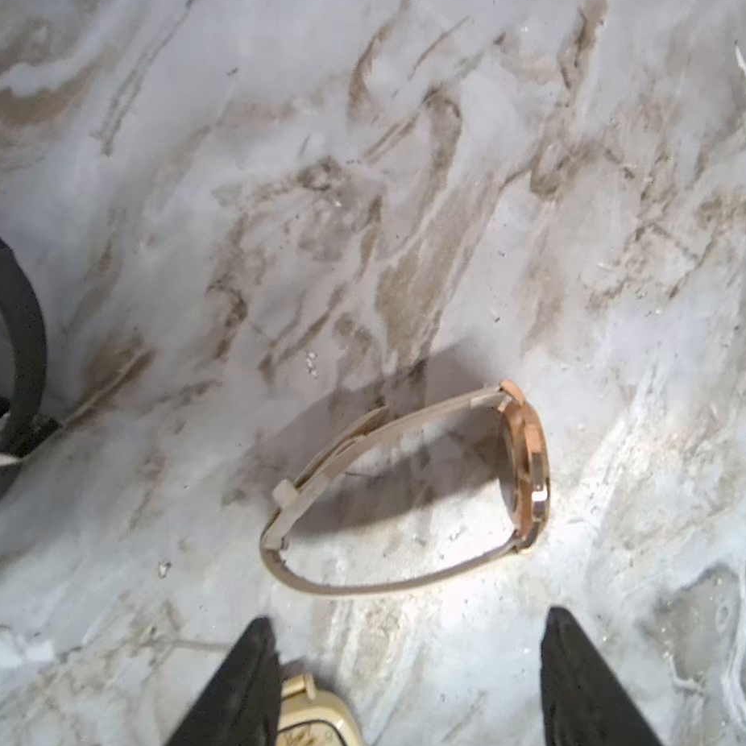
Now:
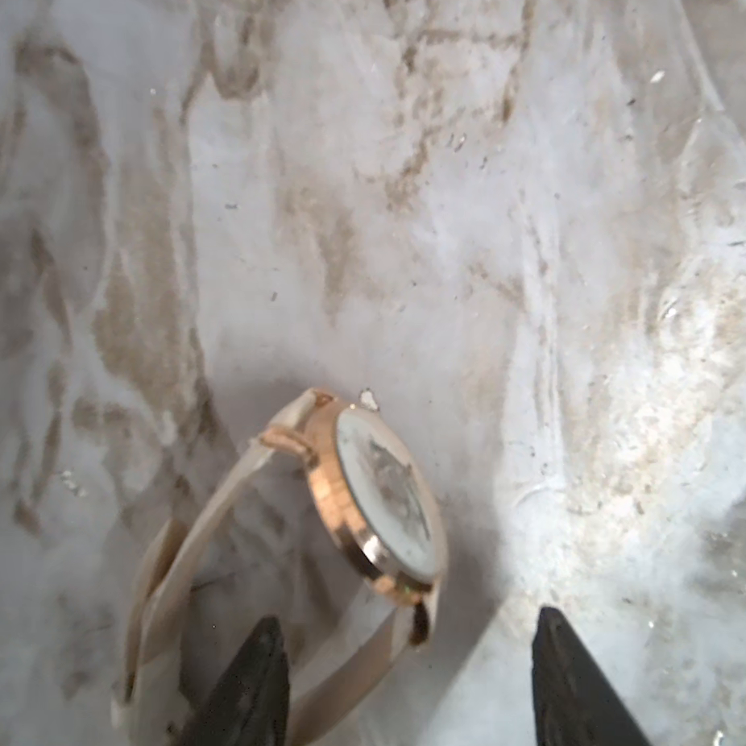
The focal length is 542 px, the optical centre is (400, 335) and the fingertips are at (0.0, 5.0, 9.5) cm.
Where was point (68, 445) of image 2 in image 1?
[323, 337]
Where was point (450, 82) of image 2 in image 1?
[653, 259]
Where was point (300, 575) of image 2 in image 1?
[419, 500]
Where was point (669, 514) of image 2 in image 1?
[646, 574]
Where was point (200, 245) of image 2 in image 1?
[471, 264]
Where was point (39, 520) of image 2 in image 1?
[276, 375]
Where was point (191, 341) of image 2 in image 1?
[434, 318]
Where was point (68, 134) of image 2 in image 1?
[432, 154]
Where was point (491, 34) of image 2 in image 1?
[686, 247]
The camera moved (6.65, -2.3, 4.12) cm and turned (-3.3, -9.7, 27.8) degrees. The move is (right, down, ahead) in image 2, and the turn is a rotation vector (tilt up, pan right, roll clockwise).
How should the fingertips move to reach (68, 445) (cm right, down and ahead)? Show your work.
In image 1: (323, 337)
Lens distortion: small
Without the rotation = (323, 337) rotated by (3.3, 9.7, -27.8) degrees = (414, 321)
Parallax in x = 414 - 68 = 346 px
Pixels from centre = 414 - 400 = 14 px
Depth = (focal length * move right - pixels from centre * move ahead) / parallax = (542 * 6.65 - 14 * 4.12) / 346 = (3604.3 - 57.68) / 346 = 3546.62 / 346 = 10.3 cm
Right of the camera: about -6.3 cm
Down from the camera: about 1.9 cm
From the fingertips = (right, down, depth) - fingertips = (-6.3, 1.9, 10.3) - (0.0, 5.0, 9.5) = (-6.3, -3.1, 0.8) cm
Between the fingers? no
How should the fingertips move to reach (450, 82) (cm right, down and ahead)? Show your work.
In image 1: (653, 259)
Lens distortion: small
Without the rotation = (653, 259) rotated by (3.3, 9.7, -27.8) degrees = (694, 74)
Parallax in x = 694 - 450 = 244 px
Pixels from centre = 694 - 400 = 294 px
Depth = (focal length * move right - pixels from centre * move ahead) / parallax = (542 * 6.65 - 294 * 4.12) / 244 = (3604.3 - 1211.28) / 244 = 2393.02 / 244 = 9.8 cm
Right of the camera: about 0.9 cm
Down from the camera: about -4.3 cm
From the fingertips = (right, down, depth) - fingertips = (0.9, -4.3, 9.8) - (0.0, 5.0, 9.5) = (0.9, -9.3, 0.3) cm
Between the fingers? no
